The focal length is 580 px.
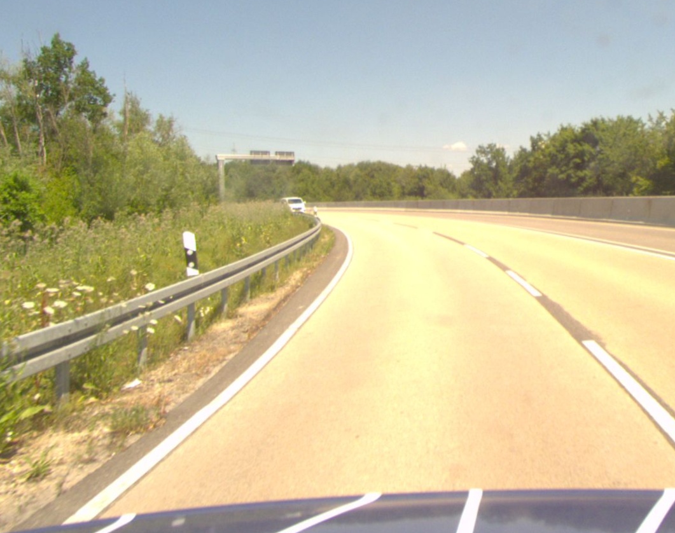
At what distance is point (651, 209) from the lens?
21.0 m

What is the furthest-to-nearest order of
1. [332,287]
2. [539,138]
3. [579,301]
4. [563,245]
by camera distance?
[539,138]
[563,245]
[332,287]
[579,301]

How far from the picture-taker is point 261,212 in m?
23.1

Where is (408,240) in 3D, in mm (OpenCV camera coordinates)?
(3028, -1022, 22848)

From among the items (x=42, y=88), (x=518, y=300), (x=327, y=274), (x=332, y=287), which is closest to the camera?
(x=518, y=300)

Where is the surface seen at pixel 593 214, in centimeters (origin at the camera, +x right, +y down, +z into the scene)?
(1274, -249, 2646)

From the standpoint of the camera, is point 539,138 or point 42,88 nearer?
point 42,88

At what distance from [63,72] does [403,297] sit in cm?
3982

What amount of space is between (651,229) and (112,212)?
75.7 ft

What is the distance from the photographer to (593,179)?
42127mm

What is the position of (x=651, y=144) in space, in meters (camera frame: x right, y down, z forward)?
(21.99, -8.30, 35.96)

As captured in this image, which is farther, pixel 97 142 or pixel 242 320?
pixel 97 142

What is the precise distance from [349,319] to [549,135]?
156ft

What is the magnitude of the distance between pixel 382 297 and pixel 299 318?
1.76 m

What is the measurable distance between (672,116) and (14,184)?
42.5 metres

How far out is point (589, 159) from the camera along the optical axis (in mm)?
45910

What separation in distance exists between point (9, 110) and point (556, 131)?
43.5m

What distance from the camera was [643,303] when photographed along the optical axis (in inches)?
301

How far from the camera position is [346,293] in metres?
11.3

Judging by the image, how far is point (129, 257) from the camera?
511 inches

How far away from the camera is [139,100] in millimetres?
59792

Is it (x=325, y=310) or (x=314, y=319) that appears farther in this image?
(x=325, y=310)

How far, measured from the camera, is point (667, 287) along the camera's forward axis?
28.0 feet
